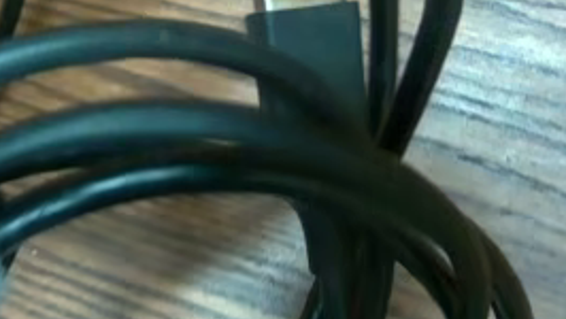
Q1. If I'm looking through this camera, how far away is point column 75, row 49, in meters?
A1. 0.071

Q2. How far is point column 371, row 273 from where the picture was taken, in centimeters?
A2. 11.4

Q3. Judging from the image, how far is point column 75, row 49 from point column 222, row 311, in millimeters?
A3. 108

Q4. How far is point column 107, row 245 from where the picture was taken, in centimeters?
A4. 17.5

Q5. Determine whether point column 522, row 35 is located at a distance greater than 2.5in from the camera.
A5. Yep

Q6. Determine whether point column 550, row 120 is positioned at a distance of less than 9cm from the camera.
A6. Nope

